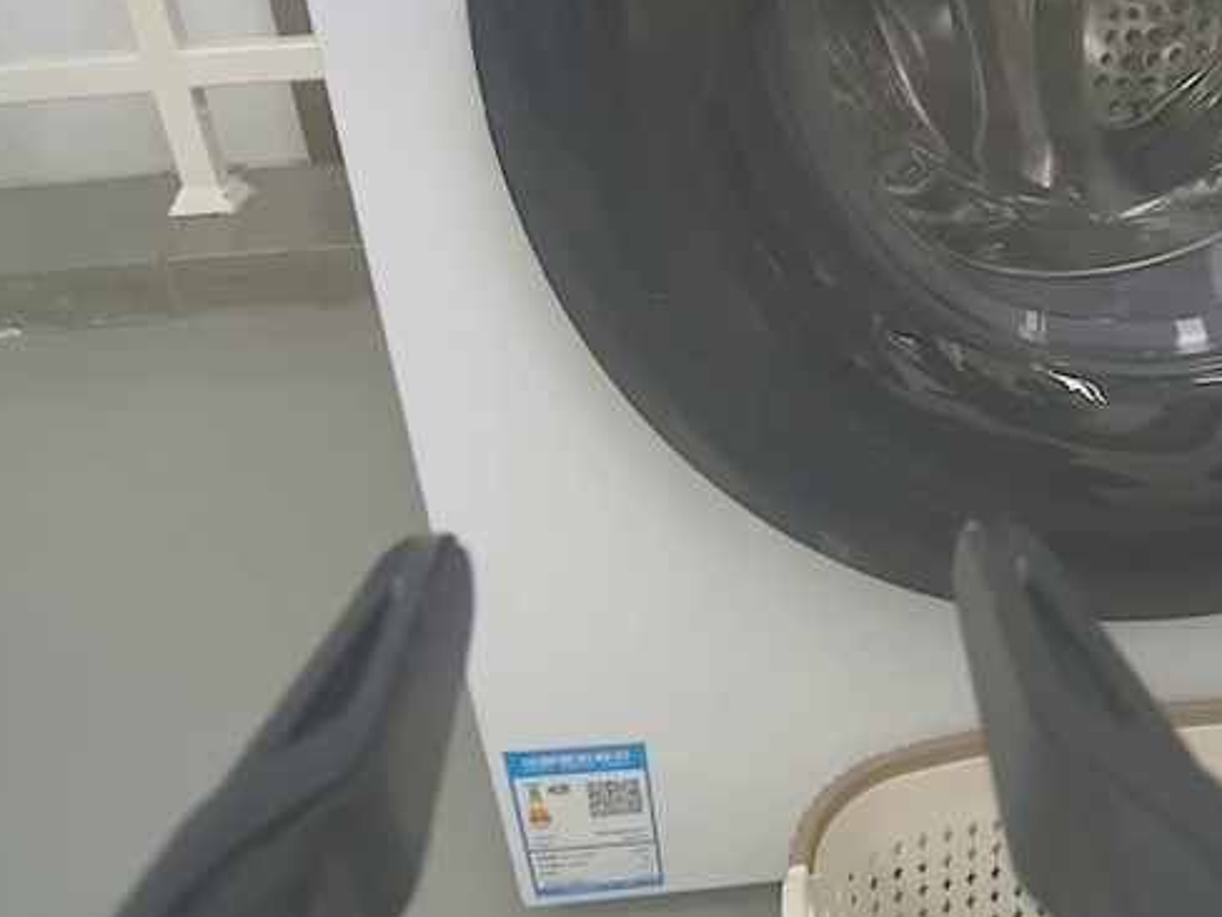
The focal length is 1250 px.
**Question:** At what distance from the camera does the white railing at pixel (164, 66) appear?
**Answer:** 1190 mm

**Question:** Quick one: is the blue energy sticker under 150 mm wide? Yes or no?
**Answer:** Yes

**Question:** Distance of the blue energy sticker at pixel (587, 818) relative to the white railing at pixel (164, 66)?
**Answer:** 906 mm

